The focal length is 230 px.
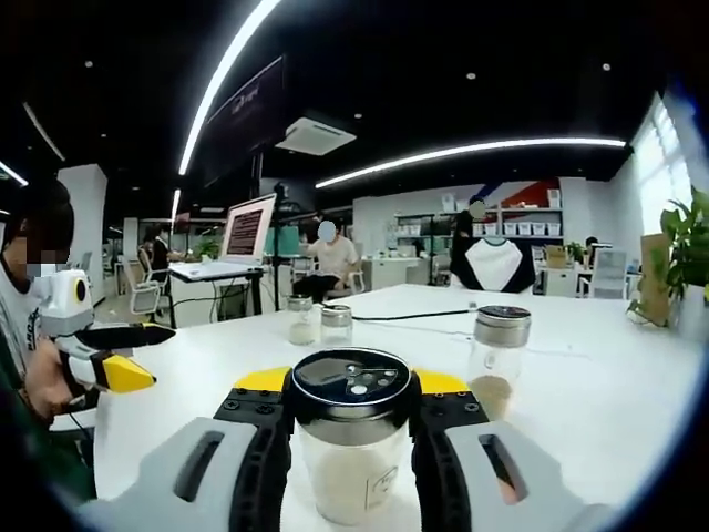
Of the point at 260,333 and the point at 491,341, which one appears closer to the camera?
the point at 491,341

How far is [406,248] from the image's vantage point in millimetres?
5405

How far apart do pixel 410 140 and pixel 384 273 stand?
216.9 cm

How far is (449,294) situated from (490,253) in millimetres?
426

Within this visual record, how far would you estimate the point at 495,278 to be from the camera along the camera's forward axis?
39.79 inches

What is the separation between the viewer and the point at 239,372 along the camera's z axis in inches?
11.22

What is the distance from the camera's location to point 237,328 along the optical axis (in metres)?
0.47

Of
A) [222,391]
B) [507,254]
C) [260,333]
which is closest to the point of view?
[222,391]

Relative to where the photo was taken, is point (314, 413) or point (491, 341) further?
point (491, 341)

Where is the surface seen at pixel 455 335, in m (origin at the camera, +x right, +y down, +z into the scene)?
(0.213, 0.143, 0.434)

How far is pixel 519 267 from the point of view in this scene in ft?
3.14

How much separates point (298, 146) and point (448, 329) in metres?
3.45

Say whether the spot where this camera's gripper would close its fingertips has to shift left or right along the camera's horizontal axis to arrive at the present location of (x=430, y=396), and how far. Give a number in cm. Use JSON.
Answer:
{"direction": "right", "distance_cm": 1.8}

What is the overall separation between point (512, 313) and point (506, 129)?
371.2 centimetres

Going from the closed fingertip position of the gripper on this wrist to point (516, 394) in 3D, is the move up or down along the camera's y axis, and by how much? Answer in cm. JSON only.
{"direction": "down", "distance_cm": 10.4}

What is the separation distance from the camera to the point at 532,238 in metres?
3.50

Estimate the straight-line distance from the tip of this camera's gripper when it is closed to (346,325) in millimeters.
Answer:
196

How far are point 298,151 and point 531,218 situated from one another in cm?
441.8

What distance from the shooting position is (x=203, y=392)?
0.713 feet

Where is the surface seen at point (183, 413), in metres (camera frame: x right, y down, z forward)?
(-0.186, 0.163, 0.167)

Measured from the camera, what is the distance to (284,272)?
2.19m

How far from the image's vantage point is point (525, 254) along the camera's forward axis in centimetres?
95.2

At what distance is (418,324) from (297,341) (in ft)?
0.93

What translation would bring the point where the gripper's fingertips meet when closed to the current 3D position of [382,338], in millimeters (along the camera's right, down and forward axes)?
(48, 88, 317)

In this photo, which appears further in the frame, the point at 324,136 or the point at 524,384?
the point at 324,136

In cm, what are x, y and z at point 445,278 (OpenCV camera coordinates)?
(179.8, 24.8, 425.6)

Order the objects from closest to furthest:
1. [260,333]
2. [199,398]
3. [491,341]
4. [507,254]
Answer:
[491,341], [199,398], [260,333], [507,254]
